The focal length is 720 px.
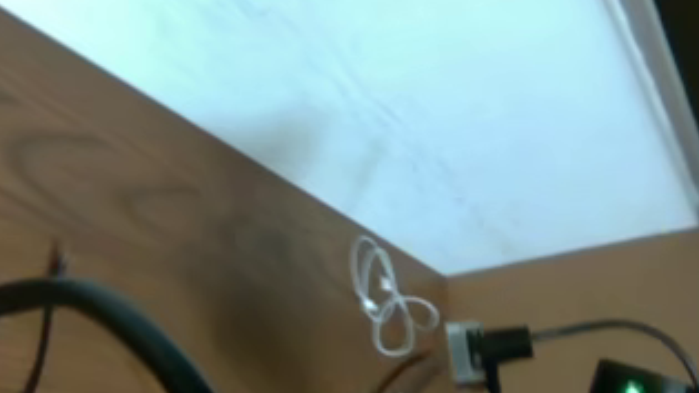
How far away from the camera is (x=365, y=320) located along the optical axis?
889 millimetres

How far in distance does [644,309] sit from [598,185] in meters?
0.232

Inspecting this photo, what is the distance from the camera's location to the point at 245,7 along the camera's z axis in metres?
0.521

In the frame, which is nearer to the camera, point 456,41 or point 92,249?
point 92,249

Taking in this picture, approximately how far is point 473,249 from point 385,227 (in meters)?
0.172

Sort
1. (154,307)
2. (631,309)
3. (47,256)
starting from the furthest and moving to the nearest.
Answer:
(631,309)
(154,307)
(47,256)

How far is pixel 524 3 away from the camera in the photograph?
554 mm

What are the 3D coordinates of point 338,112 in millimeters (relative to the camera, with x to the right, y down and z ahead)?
(-13, -77, 669)

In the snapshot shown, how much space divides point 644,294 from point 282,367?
0.548 m

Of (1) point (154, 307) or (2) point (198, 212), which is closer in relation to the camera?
(1) point (154, 307)

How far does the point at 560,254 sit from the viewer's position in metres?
1.086

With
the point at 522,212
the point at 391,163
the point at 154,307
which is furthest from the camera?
the point at 522,212

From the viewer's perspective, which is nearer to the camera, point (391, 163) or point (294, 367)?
point (294, 367)

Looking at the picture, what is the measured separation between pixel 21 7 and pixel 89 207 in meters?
0.154

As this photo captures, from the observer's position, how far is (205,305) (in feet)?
2.034

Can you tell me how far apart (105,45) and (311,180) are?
0.314 m

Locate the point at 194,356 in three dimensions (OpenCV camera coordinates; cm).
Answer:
(-13.1, 13.4, 58.9)

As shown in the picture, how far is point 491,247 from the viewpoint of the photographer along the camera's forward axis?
3.456 feet

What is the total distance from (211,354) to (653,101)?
46.3 centimetres

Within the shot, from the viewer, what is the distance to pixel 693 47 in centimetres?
75.7

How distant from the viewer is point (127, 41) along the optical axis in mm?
542

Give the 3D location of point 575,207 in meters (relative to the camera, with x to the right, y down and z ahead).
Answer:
(0.270, 0.014, 0.930)

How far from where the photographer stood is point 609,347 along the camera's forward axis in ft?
3.323
